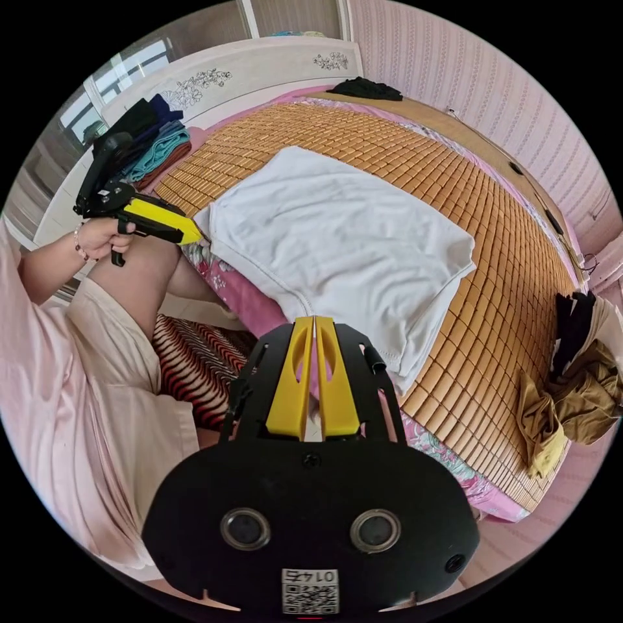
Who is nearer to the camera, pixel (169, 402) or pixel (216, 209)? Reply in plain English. pixel (169, 402)
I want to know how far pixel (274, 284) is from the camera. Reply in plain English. Approximately 0.292 meters.
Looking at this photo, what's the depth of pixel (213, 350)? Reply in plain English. Depth: 0.386 meters.
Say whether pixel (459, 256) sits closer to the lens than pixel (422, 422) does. No
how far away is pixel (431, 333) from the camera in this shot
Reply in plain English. 0.234 meters or so.
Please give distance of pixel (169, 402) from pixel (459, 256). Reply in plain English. Estimated: 0.565 meters.
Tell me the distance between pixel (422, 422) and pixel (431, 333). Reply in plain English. I get 0.138 meters.
